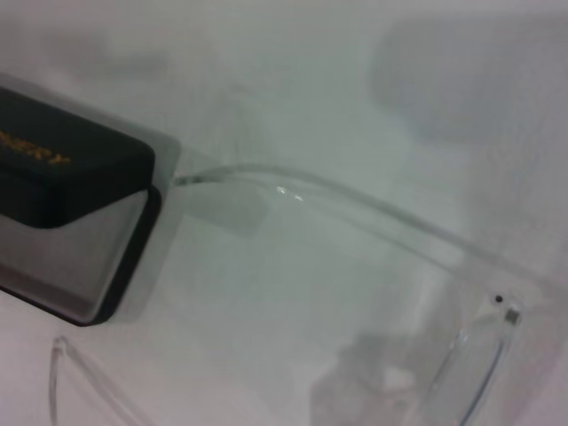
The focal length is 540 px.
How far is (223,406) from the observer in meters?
0.230

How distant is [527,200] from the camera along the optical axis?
0.225 metres

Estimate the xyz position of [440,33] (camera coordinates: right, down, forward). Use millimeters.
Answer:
(67, -81, 241)

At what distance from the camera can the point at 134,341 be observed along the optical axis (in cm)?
23.9

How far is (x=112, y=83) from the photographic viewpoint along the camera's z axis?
0.846 feet

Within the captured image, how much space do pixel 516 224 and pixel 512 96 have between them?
2.19 inches

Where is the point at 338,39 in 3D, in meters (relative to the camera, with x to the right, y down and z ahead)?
(0.022, -0.080, 0.246)

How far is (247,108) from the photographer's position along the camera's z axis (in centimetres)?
24.7

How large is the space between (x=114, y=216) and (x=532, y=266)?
0.179 m

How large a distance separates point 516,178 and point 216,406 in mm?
159

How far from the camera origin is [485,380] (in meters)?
0.217

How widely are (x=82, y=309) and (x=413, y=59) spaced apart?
183 millimetres

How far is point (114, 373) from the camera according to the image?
9.41 inches

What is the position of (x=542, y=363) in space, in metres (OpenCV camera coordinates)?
(0.100, 0.059, 0.215)

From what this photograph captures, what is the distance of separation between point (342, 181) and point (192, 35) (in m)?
0.100

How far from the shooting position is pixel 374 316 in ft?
0.741

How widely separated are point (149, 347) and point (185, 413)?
0.105ft

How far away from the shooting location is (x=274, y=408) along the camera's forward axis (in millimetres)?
227
